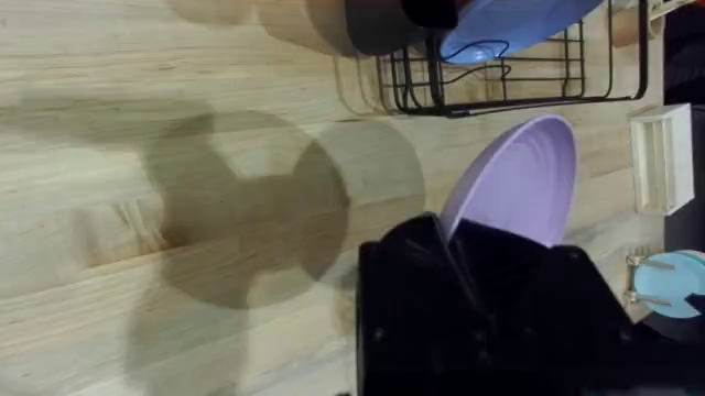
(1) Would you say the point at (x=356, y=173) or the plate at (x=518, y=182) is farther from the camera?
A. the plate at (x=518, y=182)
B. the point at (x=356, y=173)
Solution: B
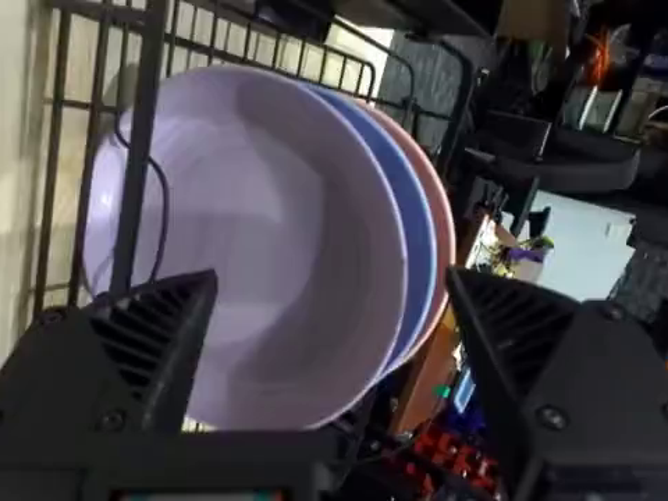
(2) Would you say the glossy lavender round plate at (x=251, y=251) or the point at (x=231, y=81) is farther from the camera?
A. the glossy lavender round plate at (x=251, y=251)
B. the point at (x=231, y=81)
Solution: A
